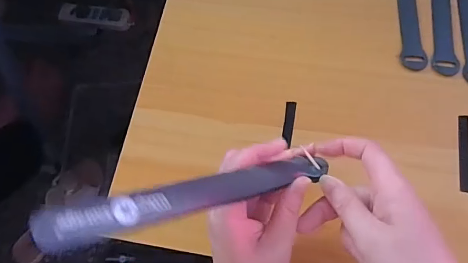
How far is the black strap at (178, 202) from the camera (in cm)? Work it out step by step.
Edges: (29, 235), (325, 174)
Actual size ≈ 18.5 cm
Size in pixels = √((325 − 29)² + (235 − 174)²) = 302 px
Focal length ≈ 390 px
Distance from the camera = focal length × actual size ÷ size in pixels = 390 × 18.5 ÷ 302 = 23.9 cm
